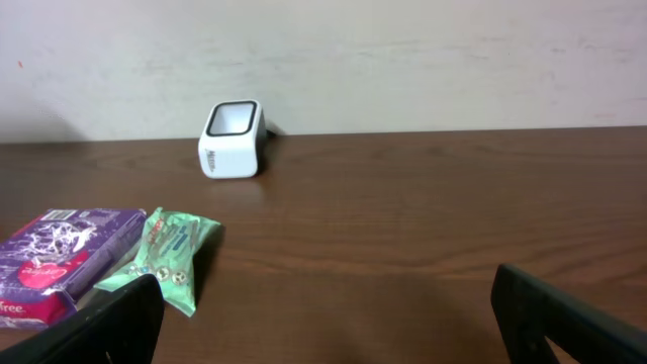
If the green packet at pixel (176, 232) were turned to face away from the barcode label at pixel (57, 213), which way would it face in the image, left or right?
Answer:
Right
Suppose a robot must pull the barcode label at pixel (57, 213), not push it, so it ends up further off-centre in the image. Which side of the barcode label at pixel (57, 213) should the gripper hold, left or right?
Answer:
Left
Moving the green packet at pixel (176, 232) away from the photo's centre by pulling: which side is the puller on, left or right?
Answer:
Left
